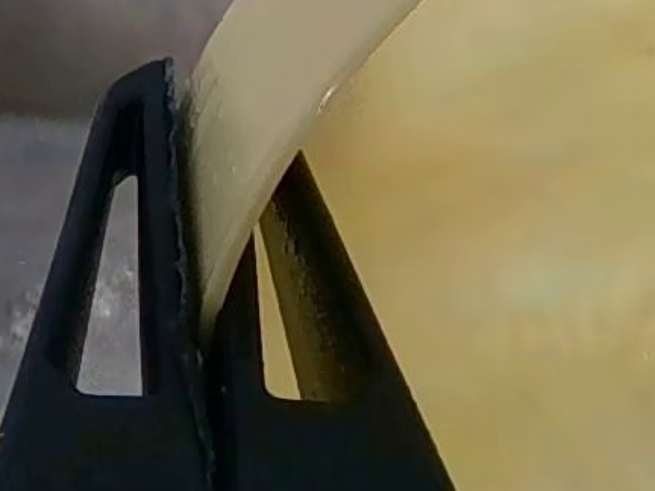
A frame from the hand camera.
How much distance separates the camera from point (572, 350)? I need it in centimeters. Reply in plain English.
The z-distance from the camera to point (572, 350) is 17.3 cm.
camera to point (570, 215) distance pls
I need it in centimeters. Reply in plain English.
From the viewpoint of this photo, point (570, 215) is 17.3 cm away.
Quick one: depth of point (602, 64)? I need it in centimeters. Reply in plain English.
Point (602, 64) appears at a camera distance of 16.5 cm.
If I'm looking through this camera, how far away is point (529, 437)? I need it in centimeters. Reply in plain English.
In this image, the depth of point (529, 437) is roughly 17.0 cm.
Is it more than 35 cm from the camera to point (479, 378)?
No
How far does point (407, 121) lie from the point of view of this shot? I need it in centimeters. Reply in plain English.
Along the camera's viewing axis, point (407, 121) is 16.0 cm out.
